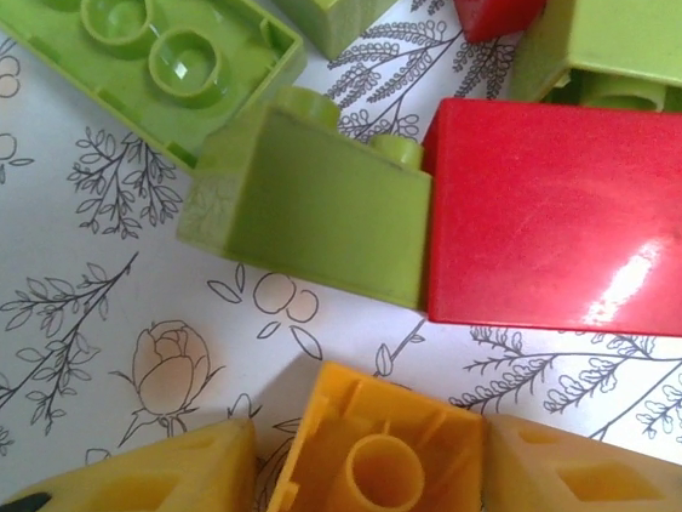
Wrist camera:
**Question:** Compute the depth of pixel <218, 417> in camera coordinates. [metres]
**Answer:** 0.096 metres

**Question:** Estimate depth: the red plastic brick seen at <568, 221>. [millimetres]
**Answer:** 64 millimetres

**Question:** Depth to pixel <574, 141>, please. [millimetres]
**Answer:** 64 millimetres

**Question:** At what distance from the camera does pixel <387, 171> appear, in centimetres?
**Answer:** 6.3 centimetres

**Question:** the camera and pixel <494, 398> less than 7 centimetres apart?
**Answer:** No

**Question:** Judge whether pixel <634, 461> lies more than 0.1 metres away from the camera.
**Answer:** No

